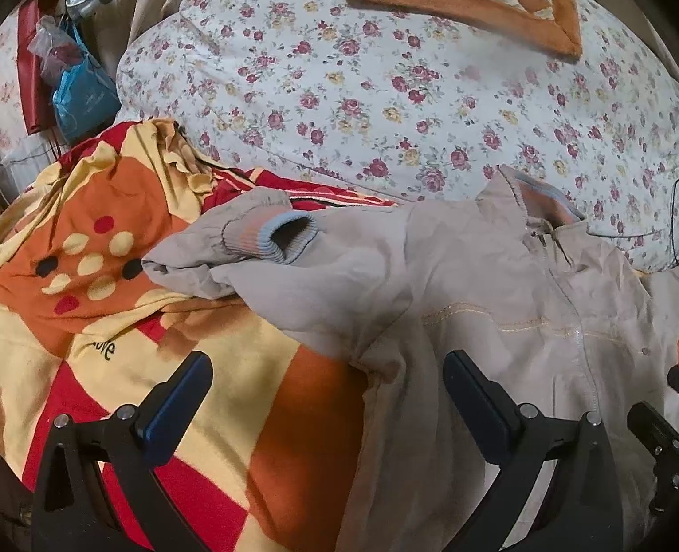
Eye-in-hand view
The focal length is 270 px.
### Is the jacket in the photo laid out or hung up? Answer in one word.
Out

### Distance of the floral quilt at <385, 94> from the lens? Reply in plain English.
It's 30.6 cm away.

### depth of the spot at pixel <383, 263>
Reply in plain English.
Its depth is about 17.1 cm.

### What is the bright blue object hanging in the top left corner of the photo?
It is a blue plastic bag.

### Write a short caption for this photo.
Two robot grippers reach toward a grey jacket spread over a colourful blanket.

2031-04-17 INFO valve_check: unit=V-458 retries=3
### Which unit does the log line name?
The log line names unit V-458.

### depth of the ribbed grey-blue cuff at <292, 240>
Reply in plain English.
It's about 21.0 cm away.

